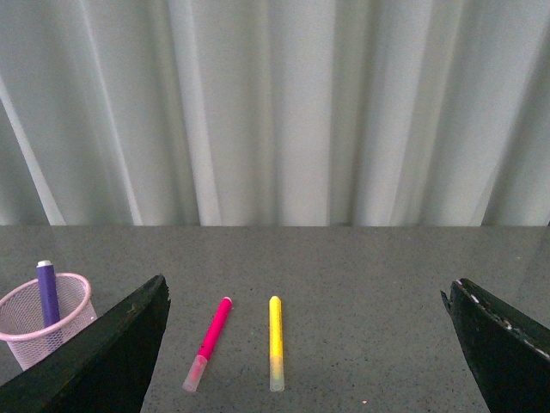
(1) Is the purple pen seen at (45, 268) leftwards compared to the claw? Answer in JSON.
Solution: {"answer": true}
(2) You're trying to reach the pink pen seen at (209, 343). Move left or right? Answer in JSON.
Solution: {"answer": "left"}
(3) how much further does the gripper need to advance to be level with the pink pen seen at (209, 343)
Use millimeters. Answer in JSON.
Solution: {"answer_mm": 192}
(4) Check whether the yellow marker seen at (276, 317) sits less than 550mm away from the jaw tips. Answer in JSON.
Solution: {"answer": true}
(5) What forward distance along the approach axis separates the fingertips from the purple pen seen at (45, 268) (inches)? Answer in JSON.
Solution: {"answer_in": 7.5}
